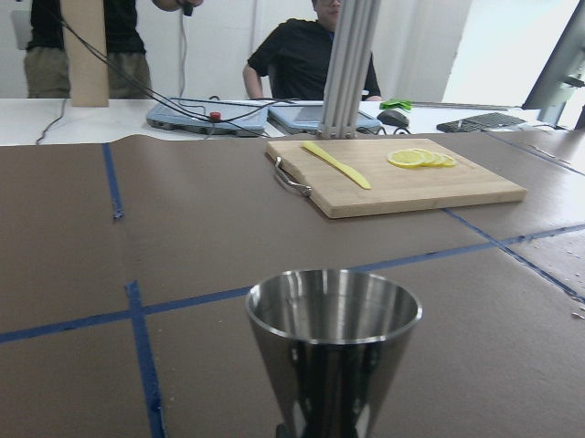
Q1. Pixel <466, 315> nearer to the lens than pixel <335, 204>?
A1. Yes.

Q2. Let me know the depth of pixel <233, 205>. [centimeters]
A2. 51.5

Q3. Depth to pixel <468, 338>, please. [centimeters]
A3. 35.1

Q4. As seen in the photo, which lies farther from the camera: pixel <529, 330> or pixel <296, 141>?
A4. pixel <296, 141>

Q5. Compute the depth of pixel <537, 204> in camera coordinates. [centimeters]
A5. 62.6

